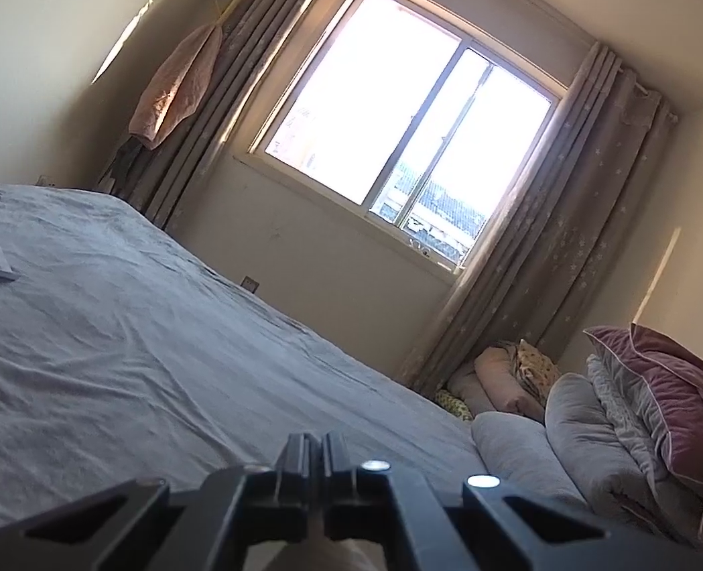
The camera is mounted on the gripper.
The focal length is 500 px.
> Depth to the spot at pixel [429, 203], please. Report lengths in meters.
Roughly 2.804 m from the viewpoint.
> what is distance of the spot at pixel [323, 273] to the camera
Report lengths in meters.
It's about 2.657 m away.
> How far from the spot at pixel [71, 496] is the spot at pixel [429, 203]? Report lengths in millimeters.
2641 mm or so.
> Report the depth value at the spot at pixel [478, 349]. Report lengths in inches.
101.4 in.
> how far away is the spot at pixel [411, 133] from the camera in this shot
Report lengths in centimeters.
Estimated at 274.8 cm.
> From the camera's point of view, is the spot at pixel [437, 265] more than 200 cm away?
Yep.
